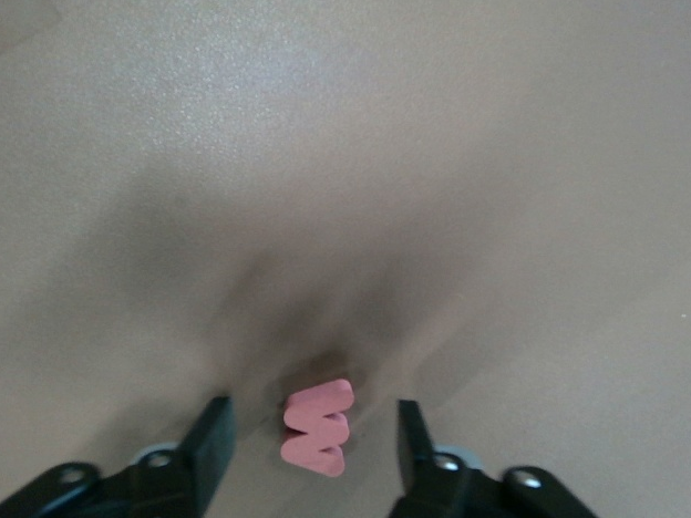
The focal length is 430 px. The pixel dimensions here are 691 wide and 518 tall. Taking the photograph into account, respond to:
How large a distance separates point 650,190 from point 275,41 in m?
0.146

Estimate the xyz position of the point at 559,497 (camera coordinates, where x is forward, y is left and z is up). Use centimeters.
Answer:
(9.7, -4.9, -5.5)

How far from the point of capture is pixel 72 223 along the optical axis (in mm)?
133

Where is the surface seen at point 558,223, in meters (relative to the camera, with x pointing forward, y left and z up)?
(0.157, -0.079, 0.013)

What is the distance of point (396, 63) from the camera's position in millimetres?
138

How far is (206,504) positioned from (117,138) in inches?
4.46

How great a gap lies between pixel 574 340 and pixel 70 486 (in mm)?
172

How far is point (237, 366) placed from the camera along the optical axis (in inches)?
5.91

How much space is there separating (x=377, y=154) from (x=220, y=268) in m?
0.064

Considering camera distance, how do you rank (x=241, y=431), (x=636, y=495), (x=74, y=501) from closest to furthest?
(x=74, y=501) < (x=241, y=431) < (x=636, y=495)

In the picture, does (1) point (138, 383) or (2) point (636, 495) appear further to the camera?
(2) point (636, 495)

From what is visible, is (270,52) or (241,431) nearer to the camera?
(270,52)

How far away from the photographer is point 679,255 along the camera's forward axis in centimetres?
16.8

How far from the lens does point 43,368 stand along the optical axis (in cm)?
14.0

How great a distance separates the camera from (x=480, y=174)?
149mm

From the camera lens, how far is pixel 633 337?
0.172 meters

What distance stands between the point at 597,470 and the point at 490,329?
8.8cm

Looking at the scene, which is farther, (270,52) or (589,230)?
(589,230)

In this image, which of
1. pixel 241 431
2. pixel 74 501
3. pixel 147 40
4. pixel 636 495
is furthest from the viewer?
pixel 636 495

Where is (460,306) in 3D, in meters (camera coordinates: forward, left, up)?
(0.158, -0.042, -0.017)

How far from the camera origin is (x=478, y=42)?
0.140m

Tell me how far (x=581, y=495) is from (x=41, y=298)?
0.226m

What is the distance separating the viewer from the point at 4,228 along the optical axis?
13.0 centimetres
